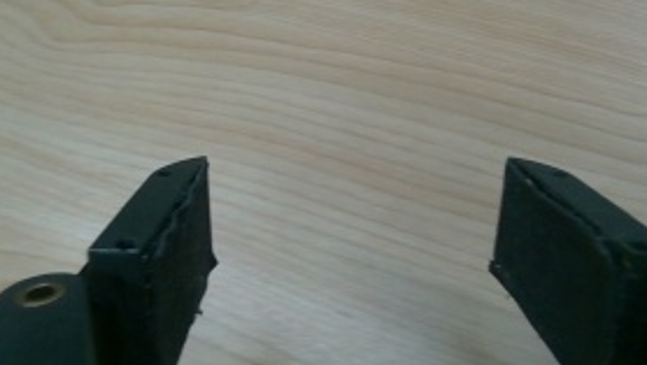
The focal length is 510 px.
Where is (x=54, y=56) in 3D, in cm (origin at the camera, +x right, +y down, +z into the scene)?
(-10.7, -5.0, 19.5)

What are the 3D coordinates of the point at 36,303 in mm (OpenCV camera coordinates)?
(-37, 16, 65)

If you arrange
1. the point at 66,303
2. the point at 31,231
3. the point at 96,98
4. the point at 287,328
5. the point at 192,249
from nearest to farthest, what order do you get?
the point at 66,303
the point at 192,249
the point at 287,328
the point at 31,231
the point at 96,98

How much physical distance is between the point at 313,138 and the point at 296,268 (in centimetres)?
4.5

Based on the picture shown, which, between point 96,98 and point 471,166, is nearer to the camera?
point 471,166

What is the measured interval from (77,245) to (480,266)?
0.116 meters

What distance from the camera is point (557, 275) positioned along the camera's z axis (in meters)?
0.082

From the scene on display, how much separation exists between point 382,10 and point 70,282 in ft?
0.526

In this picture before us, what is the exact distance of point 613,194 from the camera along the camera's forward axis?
0.145m

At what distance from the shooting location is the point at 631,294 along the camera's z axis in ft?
0.223

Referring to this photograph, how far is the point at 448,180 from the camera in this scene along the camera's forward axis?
152mm

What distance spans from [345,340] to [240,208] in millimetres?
50

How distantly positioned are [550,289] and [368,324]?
5.6cm

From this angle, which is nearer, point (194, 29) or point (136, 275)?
point (136, 275)

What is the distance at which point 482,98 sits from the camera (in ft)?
0.548

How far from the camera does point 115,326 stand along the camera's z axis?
0.070 metres

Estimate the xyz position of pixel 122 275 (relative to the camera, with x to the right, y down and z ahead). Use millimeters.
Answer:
(-27, 12, 67)

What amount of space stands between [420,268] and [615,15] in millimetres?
125

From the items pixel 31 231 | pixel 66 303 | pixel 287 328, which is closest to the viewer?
pixel 66 303

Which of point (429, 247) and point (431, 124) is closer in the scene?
point (429, 247)

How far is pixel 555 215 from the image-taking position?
8.1 cm

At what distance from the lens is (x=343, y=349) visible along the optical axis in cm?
12.8

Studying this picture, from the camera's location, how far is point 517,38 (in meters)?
0.181
